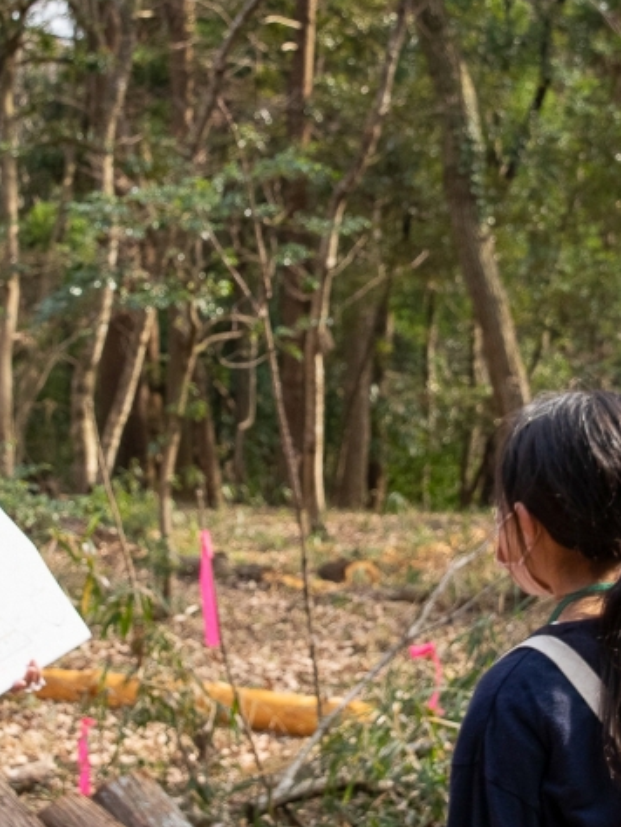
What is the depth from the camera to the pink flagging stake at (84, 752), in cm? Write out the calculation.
Edge pixels: (86, 717), (83, 796)
True size across the view ≈ 29.3 cm
Apparent size = √((86 − 83)² + (796 − 717)²) = 79 px
Focal length ≈ 1410 px
Distance = focal length × true size / apparent size = 1410 × 29.3 / 79 = 522.9 cm
